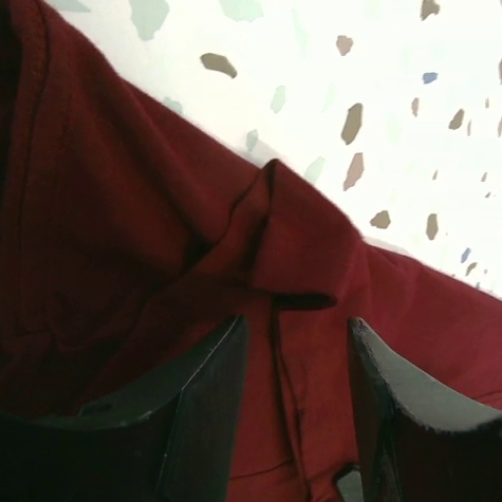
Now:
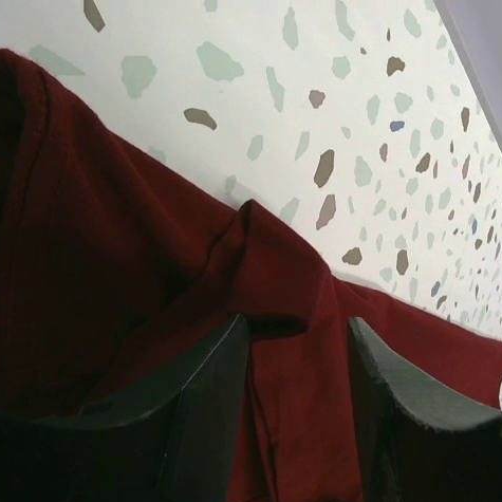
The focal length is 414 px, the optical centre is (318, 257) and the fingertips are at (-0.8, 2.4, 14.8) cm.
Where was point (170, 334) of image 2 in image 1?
[192, 300]
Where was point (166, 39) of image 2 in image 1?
out of view
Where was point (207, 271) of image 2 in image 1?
[229, 235]
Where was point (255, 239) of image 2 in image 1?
[280, 206]
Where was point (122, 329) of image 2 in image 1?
[141, 294]
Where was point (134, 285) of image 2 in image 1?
[152, 248]
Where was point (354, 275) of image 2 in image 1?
[382, 240]
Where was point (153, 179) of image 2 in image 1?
[169, 131]
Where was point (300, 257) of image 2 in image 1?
[329, 227]
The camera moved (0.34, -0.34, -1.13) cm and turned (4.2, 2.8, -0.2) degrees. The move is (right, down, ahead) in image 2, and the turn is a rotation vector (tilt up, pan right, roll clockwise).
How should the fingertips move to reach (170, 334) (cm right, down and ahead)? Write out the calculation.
In image 1: (192, 300)
Lens distortion: small
Without the rotation = (192, 300) rotated by (-4.2, -2.8, 0.2) degrees = (168, 331)
Shift in y = 331 - 334 = -3 px, too small to triangulate
Depth by eye ≈ 14.1 cm
Right of the camera = (x - centre x) * depth / focal length = (170 - 318) * 14.1 / 414 = -5.0 cm
Down from the camera = (y - centre y) * depth / focal length = (334 - 257) * 14.1 / 414 = 2.6 cm
Offset = (right, down, depth) - fingertips = (-5.0, 2.6, 14.1) - (-0.8, 2.4, 14.8) = (-4.2, 0.2, -0.7) cm
Between the fingers? maybe
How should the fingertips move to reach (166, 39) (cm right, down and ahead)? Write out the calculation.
In image 1: out of view, so can't triangulate
Depth by eye ≈ 13.7 cm
Right of the camera = (x - centre x) * depth / focal length = (166 - 318) * 13.7 / 414 = -5.0 cm
Down from the camera = (y - centre y) * depth / focal length = (39 - 257) * 13.7 / 414 = -7.2 cm
Offset = (right, down, depth) - fingertips = (-5.0, -7.2, 13.7) - (-0.8, 2.4, 14.8) = (-4.2, -9.6, -1.1) cm
Between the fingers? no
